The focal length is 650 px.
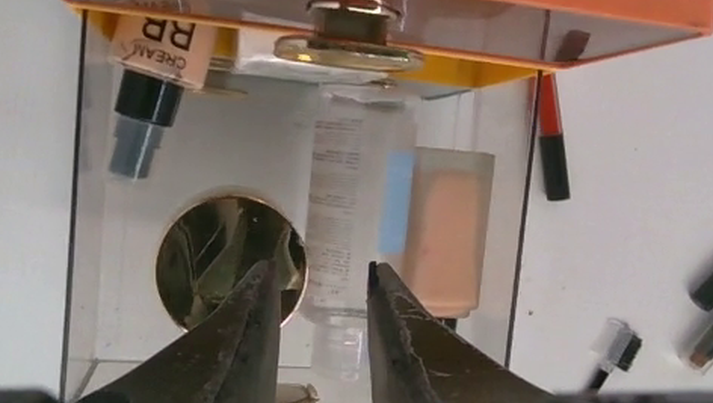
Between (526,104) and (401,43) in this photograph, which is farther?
(526,104)

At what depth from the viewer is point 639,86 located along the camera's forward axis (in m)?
0.40

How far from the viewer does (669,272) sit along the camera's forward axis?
0.41 metres

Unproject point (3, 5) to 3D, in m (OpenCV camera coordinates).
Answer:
(-0.180, -0.100, 0.321)

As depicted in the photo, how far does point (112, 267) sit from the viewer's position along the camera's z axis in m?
0.34

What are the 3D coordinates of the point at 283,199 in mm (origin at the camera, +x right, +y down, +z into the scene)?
(-41, -1, 356)

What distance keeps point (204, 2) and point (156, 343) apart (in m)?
0.23

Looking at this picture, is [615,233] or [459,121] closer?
[459,121]

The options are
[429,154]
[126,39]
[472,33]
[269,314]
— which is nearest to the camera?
[269,314]

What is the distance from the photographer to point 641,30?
15.9cm

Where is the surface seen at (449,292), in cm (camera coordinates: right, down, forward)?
(3.7, 3.7, 26.4)

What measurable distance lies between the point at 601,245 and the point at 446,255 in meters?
0.18

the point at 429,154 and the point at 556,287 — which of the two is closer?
the point at 429,154

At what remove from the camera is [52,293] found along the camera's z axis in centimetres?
33.6

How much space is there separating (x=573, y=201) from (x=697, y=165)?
86 mm

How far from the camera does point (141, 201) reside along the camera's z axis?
1.120 ft

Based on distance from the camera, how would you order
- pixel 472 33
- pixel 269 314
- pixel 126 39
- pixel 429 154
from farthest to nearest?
pixel 429 154 → pixel 126 39 → pixel 472 33 → pixel 269 314

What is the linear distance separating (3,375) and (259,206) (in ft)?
0.67

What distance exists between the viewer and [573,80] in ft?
1.27

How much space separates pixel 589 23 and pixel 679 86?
0.28 meters

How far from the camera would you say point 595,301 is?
0.40 m

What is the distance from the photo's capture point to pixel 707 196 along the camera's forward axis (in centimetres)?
41.2
